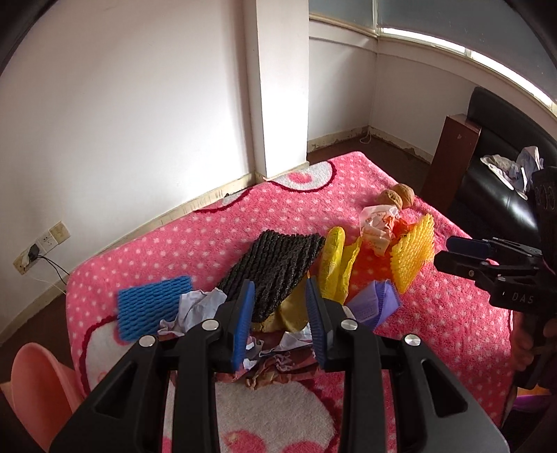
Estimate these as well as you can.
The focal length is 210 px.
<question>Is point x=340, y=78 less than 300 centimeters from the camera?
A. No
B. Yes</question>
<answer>B</answer>
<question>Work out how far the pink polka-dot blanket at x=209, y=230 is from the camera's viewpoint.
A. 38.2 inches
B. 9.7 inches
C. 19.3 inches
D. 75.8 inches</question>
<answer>B</answer>
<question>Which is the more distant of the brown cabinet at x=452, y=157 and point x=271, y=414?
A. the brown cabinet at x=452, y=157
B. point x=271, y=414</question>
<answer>A</answer>
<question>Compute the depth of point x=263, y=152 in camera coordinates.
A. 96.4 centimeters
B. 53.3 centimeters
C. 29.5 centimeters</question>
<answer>A</answer>
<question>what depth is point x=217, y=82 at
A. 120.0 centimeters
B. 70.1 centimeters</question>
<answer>B</answer>
